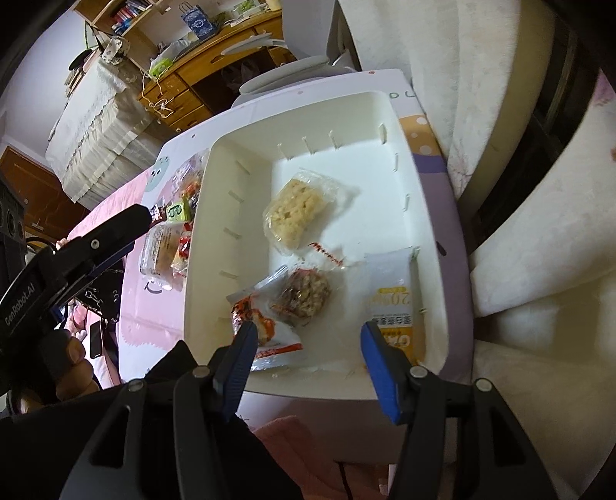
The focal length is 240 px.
Q: Can you tell if pixel (x=197, y=161) is closer to the camera than pixel (x=357, y=291)?
A: no
Q: How far is pixel (x=370, y=216) from me, looking through this camera? Give it in centimetres. Roughly is fine.
A: 27 cm
Q: Straight-line distance, pixel (x=370, y=216) to pixel (x=401, y=129)? Give it in centimetres. Roughly is fine.
A: 11 cm
Q: So how much further back is pixel (x=258, y=189) than pixel (x=401, y=129), then? Give it in centimetres. Roughly is fine.
A: 16 cm
Q: Estimate the distance from the camera to pixel (x=244, y=308). Give it in centimetres. Roughly is fine.
A: 24 cm
Q: how far away is pixel (x=220, y=130) from the camera in this shot
Give it in centimetres. Roughly is fine.
A: 45 cm
